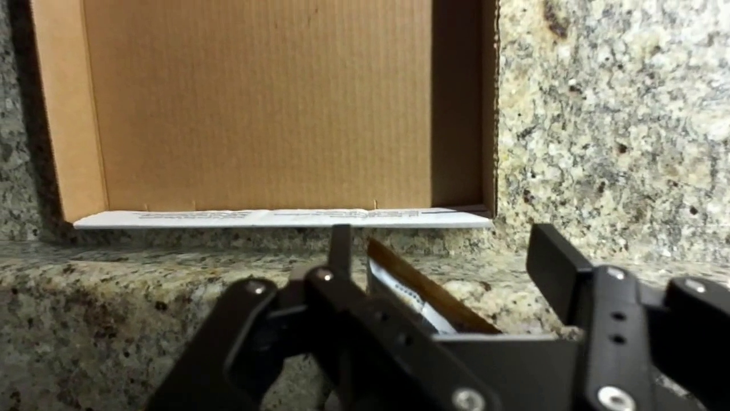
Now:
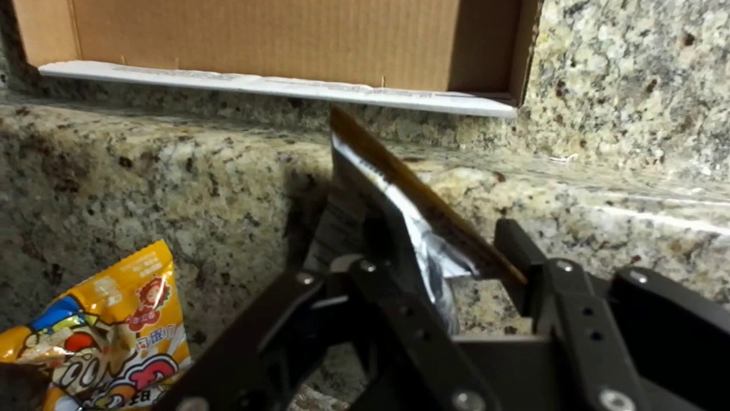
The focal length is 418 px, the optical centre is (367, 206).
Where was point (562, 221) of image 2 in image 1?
[544, 320]
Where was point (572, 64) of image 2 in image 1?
[533, 175]
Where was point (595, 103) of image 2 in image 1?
[558, 205]
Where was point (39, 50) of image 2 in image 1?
[75, 208]
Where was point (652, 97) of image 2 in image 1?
[605, 196]
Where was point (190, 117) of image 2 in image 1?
[206, 251]
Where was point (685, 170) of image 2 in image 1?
[648, 254]
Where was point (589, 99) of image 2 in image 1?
[553, 202]
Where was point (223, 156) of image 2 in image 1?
hidden
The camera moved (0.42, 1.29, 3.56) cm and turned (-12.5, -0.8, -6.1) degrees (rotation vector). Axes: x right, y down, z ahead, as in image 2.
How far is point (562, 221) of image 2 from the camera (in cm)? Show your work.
Same point in image 1: (544, 320)
Lens distortion: small
With the camera's turn undone = (544, 320) rotated by (12.5, 0.8, 6.1) degrees = (536, 244)
Disparity in x = 536 - 562 = -26 px
Pixels from centre = 536 - 367 = 169 px
Depth = (focal length * move right - pixels from centre * move ahead) / disparity = (418 * 0.42 - 169 * 3.56) / (-26) = (175.56 - 601.64) / (-26) = -426.08 / (-26) = 16.4 cm
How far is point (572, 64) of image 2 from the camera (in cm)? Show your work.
Same point in image 1: (533, 175)
Lens distortion: small
With the camera's turn undone = (533, 175) rotated by (12.5, 0.8, 6.1) degrees = (553, 99)
Disparity in y = 99 - 64 = 35 px
Pixels from centre = 99 - 206 = -107 px
Depth = (focal length * move down - pixels from centre * move ahead) / disparity = (418 * 1.29 - (-107) * 3.56) / 35 = (539.22 - (-380.92)) / 35 = 920.14 / 35 = 26.3 cm
